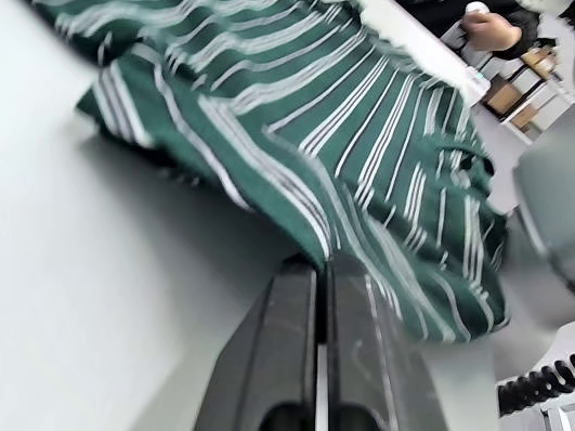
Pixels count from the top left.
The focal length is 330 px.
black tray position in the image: not in the image
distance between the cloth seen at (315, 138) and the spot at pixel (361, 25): 261 mm
